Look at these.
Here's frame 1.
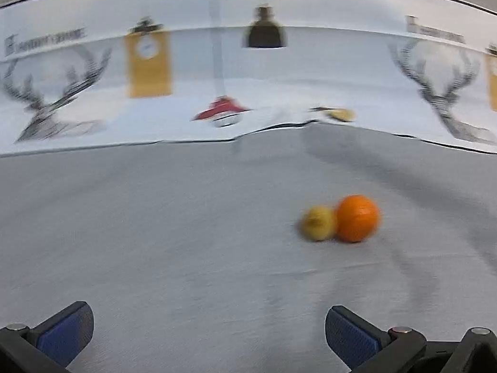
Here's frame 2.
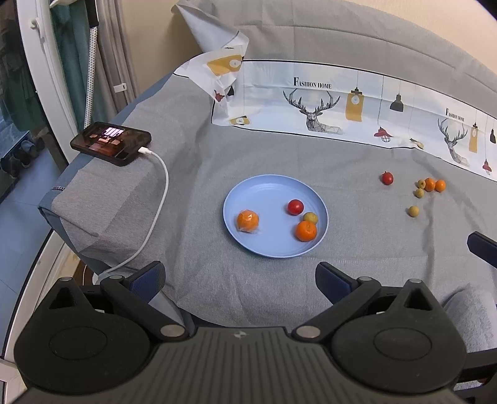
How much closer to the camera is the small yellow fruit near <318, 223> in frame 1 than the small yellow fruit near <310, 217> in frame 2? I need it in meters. 0.151 m
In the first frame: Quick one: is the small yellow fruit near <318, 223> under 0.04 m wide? yes
